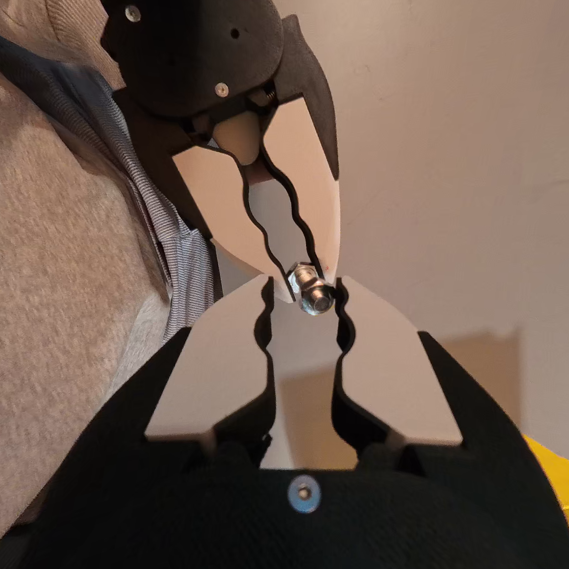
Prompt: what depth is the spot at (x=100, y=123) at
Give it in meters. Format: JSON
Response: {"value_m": 0.322}

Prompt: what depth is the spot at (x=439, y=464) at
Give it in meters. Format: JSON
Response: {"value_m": 0.055}

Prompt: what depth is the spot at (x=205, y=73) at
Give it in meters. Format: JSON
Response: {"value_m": 0.132}

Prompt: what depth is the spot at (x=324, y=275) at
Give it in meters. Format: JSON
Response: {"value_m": 0.156}

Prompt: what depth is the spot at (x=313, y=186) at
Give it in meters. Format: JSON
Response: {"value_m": 0.145}

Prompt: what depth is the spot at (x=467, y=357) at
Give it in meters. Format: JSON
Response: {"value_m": 0.317}

